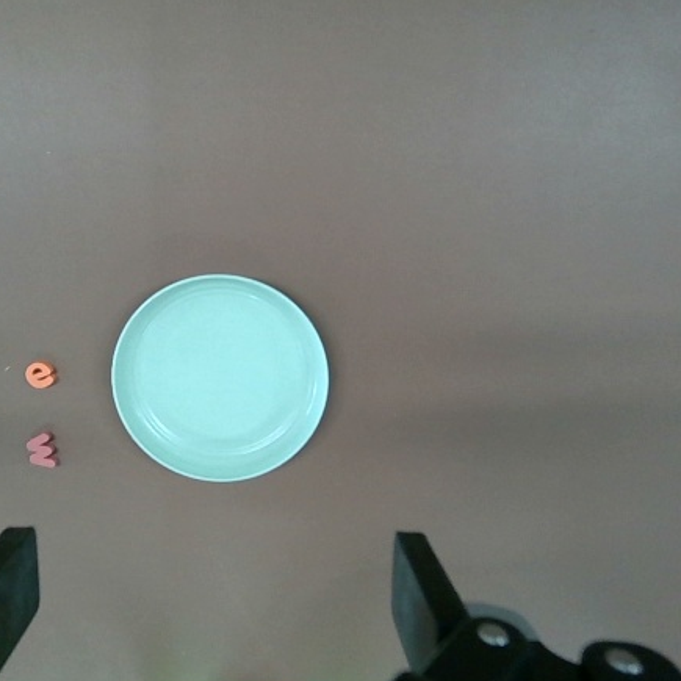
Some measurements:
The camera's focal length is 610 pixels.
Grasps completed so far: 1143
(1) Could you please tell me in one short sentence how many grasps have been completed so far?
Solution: So far, 1143 grasps have been completed.
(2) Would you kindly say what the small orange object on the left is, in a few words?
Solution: A letter e
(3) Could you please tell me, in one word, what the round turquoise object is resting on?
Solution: Table
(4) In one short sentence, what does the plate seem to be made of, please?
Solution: It seems to be made of plastic or glazed ceramic.
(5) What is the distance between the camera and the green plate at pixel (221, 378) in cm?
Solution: 57.5 cm
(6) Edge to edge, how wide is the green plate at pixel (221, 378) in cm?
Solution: 20.0 cm
